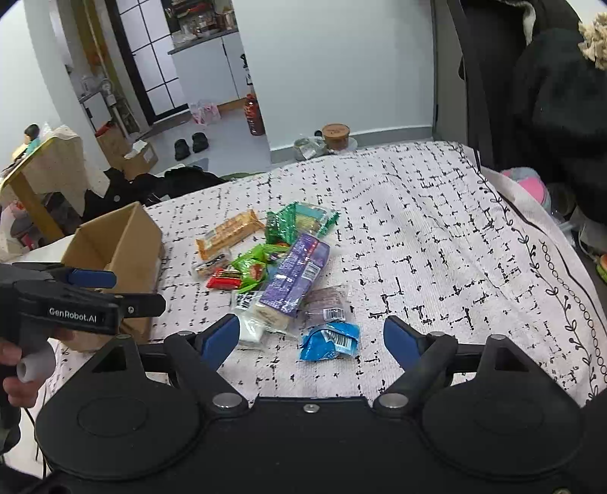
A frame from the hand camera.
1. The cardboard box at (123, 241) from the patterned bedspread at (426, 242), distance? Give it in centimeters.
Looks like 38 centimeters.
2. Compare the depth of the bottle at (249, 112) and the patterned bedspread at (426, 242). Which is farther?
The bottle is further.
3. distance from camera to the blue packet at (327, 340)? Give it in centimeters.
25 centimeters.
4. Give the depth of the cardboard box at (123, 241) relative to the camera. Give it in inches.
Somewhere near 13 inches.
